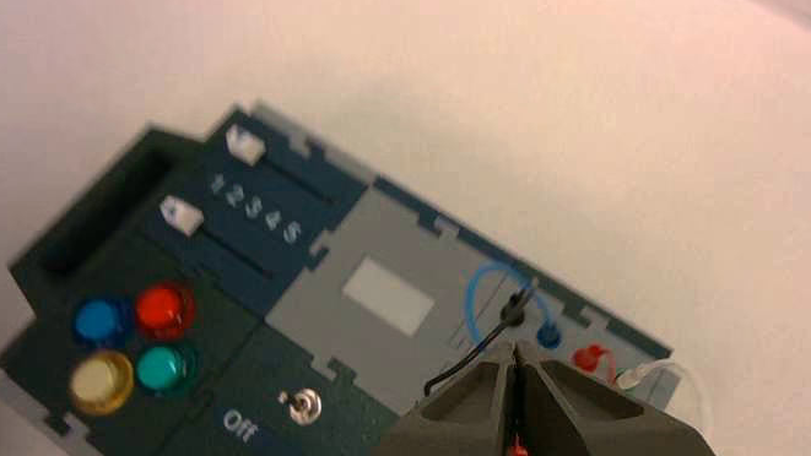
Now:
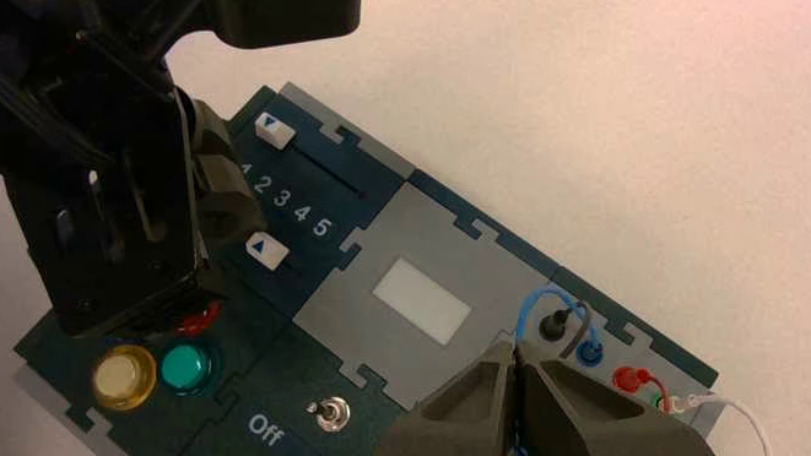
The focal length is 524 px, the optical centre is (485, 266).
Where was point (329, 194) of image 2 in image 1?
[297, 201]
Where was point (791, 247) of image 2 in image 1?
[745, 238]
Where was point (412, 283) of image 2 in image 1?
[379, 280]
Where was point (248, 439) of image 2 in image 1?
[223, 435]
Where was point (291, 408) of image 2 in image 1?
[264, 403]
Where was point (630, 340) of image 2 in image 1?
[587, 323]
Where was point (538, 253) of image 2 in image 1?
[496, 246]
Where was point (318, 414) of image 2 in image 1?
[290, 408]
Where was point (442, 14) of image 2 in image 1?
[406, 39]
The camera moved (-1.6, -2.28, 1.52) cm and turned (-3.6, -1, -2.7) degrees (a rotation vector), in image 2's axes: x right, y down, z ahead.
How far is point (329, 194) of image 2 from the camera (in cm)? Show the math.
In image 1: (297, 201)
Lens distortion: small
With the camera's turn undone = (297, 201) rotated by (3.6, 1, 2.7) degrees = (309, 159)
Disparity in y = 159 − 194 = -35 px
Pixels from centre = 159 − 266 = -107 px
Depth = (focal length × move down − pixels from centre × move ahead) ÷ disparity = (524 × (-2.28) − (-107) × 1.52) ÷ (-35) = (-1194.72 − (-162.64)) ÷ (-35) = -1032.08 ÷ (-35) = 29.5 cm
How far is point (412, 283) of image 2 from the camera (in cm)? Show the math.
In image 1: (379, 280)
Lens distortion: small
With the camera's turn undone = (379, 280) rotated by (3.6, 1, 2.7) degrees = (389, 242)
Disparity in y = 242 − 283 = -41 px
Pixels from centre = 242 − 266 = -24 px
Depth = (focal length × move down − pixels from centre × move ahead) ÷ disparity = (524 × (-2.28) − (-24) × 1.52) ÷ (-41) = (-1194.72 − (-36.48)) ÷ (-41) = -1158.24 ÷ (-41) = 28.2 cm
